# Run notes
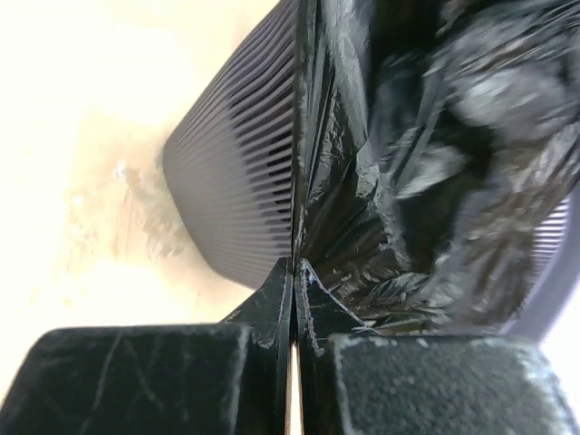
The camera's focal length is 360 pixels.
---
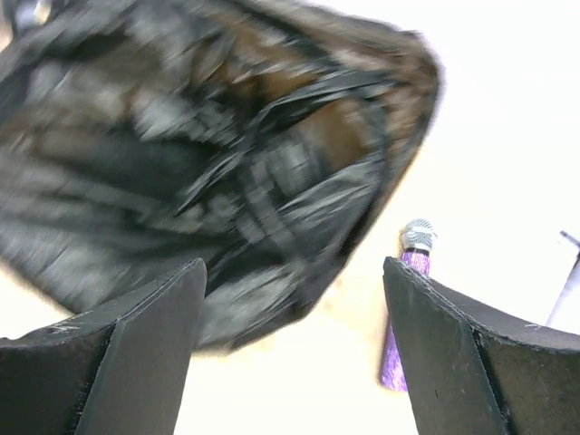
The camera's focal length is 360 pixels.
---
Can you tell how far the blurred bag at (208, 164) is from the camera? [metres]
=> 0.248 m
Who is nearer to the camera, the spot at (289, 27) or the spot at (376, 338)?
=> the spot at (289, 27)
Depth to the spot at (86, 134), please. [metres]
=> 0.239 m
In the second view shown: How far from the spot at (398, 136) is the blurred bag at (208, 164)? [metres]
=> 0.131 m
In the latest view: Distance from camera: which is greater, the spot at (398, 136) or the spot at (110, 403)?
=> the spot at (398, 136)
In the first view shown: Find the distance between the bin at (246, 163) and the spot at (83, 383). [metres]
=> 0.200 m
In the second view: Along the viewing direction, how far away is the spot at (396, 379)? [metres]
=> 0.456 m
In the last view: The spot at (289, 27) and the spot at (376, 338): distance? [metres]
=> 0.405 m
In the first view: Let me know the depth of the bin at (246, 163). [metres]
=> 0.224 m
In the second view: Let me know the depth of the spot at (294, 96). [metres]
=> 0.250 m
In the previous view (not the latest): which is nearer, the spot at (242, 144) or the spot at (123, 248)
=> the spot at (242, 144)
